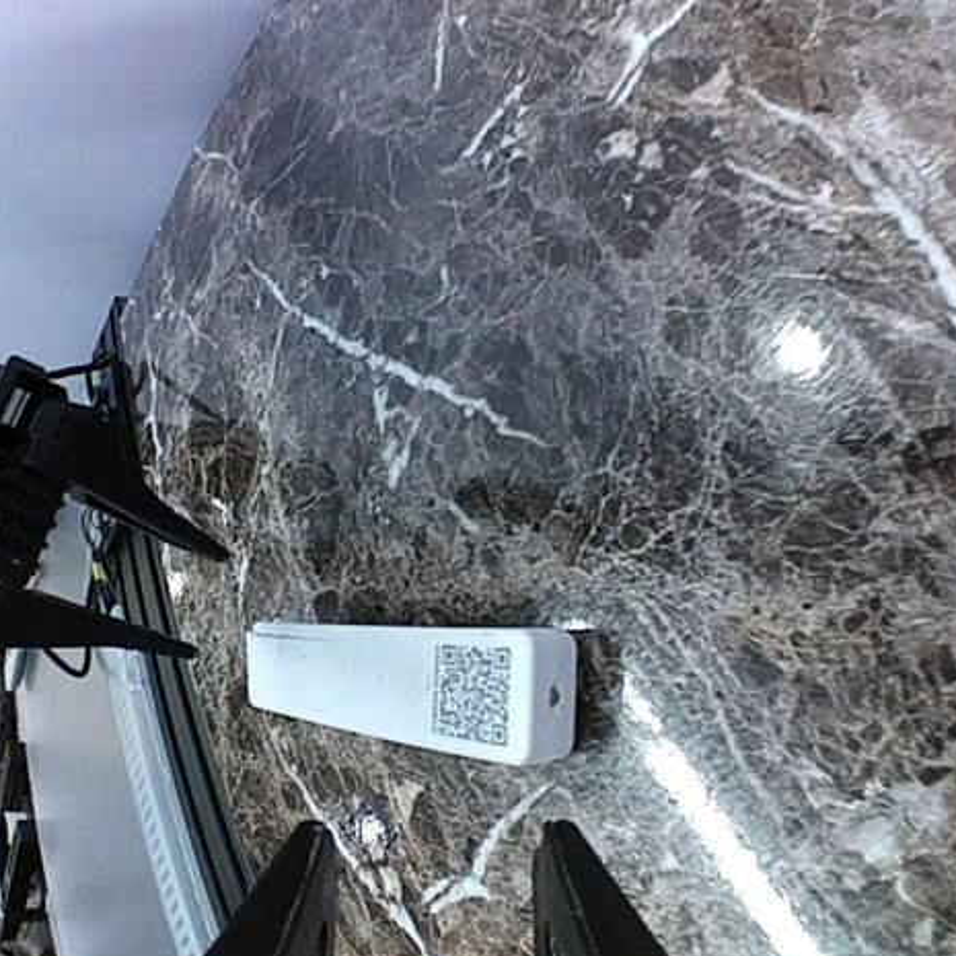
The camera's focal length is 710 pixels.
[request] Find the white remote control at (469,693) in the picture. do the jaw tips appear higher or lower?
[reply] The jaw tips are lower in the picture.
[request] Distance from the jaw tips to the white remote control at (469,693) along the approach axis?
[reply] 7.8 cm in the pointing direction.
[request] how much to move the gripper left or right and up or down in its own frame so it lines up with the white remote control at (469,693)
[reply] You'd move 0.9 cm right and 3.8 cm down.
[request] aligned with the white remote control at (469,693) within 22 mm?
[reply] no
